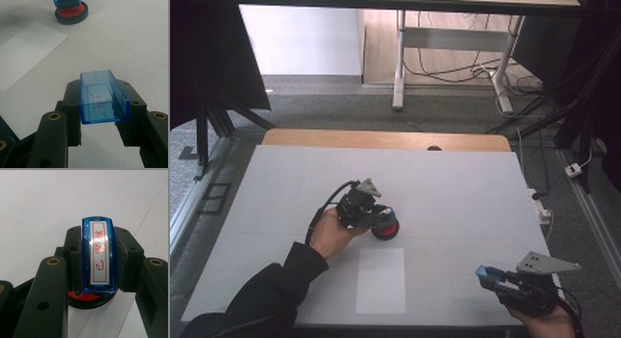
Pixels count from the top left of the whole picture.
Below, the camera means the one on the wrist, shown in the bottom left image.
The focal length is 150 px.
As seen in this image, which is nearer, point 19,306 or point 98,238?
point 19,306

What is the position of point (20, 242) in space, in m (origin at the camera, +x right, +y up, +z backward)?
(-0.069, 0.012, -0.165)

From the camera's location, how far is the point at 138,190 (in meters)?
0.210

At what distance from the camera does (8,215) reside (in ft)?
0.578

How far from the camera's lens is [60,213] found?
0.184 meters

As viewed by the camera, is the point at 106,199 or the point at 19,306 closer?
the point at 19,306

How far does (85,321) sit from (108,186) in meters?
0.173

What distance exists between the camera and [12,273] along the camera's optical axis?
15.1 centimetres

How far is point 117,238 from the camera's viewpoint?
102mm

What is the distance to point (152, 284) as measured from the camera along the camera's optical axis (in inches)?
2.66

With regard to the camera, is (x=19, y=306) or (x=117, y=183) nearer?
(x=19, y=306)

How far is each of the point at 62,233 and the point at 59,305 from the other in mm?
127

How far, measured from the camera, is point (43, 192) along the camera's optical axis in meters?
0.194

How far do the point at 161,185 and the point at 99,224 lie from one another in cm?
16.9

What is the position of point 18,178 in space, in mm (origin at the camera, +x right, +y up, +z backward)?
(-86, 100, -199)

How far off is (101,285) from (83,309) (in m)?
0.054

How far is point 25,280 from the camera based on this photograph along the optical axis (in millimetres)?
150
